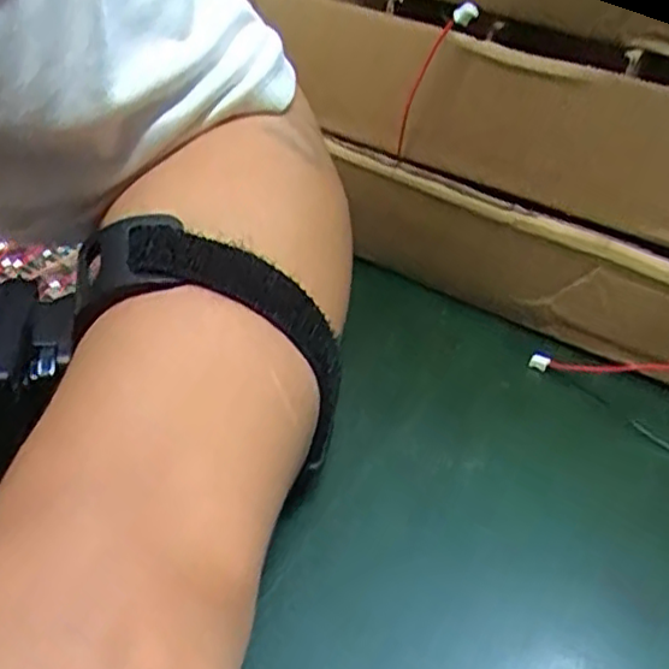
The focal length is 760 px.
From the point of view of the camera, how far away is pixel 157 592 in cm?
13.6

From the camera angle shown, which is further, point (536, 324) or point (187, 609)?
point (536, 324)

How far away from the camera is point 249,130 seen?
25.2 cm

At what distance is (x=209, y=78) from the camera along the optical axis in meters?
0.25

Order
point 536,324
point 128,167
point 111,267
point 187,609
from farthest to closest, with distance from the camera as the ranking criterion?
point 536,324 > point 128,167 > point 111,267 > point 187,609

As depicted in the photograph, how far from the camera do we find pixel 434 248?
1.102 ft

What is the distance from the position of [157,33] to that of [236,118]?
0.115ft

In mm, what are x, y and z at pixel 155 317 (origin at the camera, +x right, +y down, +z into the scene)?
(-46, -5, 197)

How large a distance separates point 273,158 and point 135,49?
5.3 cm

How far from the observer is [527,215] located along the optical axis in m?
0.29

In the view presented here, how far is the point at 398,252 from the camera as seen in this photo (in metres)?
0.35

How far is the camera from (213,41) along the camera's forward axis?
0.802 feet

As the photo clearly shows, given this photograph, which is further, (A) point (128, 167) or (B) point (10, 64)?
(A) point (128, 167)

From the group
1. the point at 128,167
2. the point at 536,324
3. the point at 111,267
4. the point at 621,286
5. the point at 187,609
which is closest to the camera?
the point at 187,609

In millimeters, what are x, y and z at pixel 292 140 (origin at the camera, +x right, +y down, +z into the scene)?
(-14, -66, 259)

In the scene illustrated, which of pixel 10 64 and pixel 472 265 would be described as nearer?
pixel 10 64

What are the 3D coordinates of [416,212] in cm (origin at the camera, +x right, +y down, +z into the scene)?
(3.6, -5.3, 32.8)

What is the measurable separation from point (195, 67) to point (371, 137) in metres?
0.10

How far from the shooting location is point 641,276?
0.29 metres

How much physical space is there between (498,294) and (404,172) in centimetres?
6.7

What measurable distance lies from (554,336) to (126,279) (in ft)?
0.64

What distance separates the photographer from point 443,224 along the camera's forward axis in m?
0.33

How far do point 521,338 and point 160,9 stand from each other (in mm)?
194
